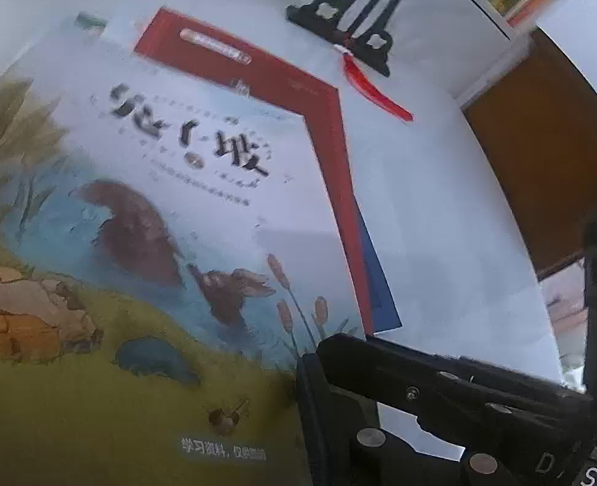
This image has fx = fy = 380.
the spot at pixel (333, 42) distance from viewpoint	16.7 in
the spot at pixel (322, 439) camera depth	3.1 in
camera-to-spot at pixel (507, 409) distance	3.4 in
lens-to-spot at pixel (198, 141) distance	6.9 in
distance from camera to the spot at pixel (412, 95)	19.5 in
